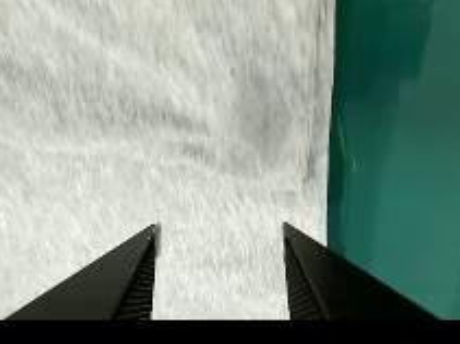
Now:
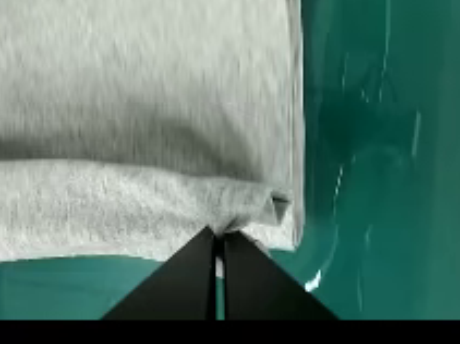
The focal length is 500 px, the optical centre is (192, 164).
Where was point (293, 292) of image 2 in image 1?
on the gripper
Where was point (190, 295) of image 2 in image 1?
on the gripper
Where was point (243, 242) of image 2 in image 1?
on the gripper
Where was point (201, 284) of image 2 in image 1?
on the gripper
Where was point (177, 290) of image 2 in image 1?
on the gripper
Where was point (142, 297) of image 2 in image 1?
on the gripper
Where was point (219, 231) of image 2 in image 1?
on the gripper
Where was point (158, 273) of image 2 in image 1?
on the gripper
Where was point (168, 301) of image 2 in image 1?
on the gripper
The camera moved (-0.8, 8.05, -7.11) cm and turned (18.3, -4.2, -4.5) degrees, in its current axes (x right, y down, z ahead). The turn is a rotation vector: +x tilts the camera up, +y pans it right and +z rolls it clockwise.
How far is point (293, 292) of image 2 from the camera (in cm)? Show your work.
In image 1: it moves with the camera, so can't triangulate
Estimated depth ≈ 11.4 cm
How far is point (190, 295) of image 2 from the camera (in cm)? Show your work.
In image 1: it moves with the camera, so can't triangulate
Estimated depth ≈ 11.5 cm
